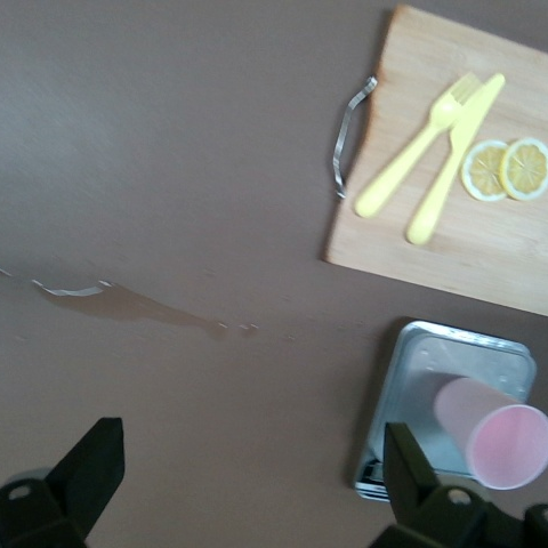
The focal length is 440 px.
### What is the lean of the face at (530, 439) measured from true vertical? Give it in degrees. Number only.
63

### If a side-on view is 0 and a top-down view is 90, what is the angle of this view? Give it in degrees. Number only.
78

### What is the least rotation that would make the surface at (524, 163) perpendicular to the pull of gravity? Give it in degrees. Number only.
3

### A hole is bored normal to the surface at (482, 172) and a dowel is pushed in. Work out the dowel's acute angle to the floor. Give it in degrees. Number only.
86

